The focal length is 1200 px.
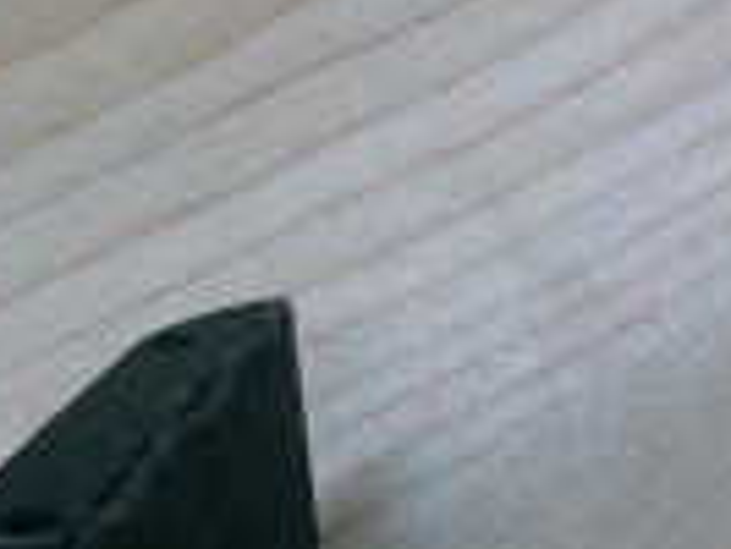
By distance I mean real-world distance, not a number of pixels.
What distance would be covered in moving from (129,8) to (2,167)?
2.3 centimetres

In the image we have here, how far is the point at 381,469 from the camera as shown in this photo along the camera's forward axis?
0.355 ft

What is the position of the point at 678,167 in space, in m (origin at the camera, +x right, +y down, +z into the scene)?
(0.031, -0.011, 0.119)

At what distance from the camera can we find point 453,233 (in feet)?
0.391

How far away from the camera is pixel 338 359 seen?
4.52 inches

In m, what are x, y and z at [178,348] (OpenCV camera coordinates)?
(-0.012, 0.005, 0.089)

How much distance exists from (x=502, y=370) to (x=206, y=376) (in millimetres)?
36

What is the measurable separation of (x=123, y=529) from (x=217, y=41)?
0.078 metres

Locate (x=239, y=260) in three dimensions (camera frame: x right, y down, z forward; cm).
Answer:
(-1.1, -0.1, 12.2)

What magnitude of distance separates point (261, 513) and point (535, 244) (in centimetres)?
4.4

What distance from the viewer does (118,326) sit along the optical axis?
121mm

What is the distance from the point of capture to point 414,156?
12.5 centimetres

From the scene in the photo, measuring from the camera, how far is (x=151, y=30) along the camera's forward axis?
0.140 m

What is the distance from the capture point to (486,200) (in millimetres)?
121

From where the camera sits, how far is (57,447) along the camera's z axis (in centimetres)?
7.6

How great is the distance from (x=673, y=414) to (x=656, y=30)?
45mm

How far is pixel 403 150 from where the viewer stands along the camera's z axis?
12.5 cm
